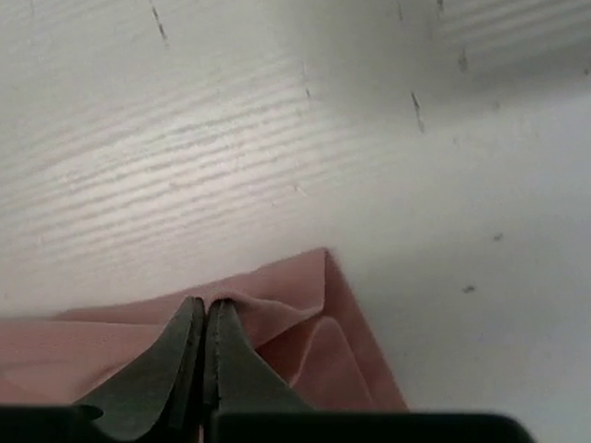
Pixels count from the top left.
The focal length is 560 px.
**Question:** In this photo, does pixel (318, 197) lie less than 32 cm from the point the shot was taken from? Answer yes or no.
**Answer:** Yes

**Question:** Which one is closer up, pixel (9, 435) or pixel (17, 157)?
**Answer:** Pixel (9, 435)

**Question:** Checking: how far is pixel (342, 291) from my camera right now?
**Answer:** Around 21.4 cm

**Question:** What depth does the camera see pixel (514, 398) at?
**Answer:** Around 21.7 cm

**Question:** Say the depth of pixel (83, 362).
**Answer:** Around 20.9 cm

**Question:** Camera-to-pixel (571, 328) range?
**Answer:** Around 21.8 cm

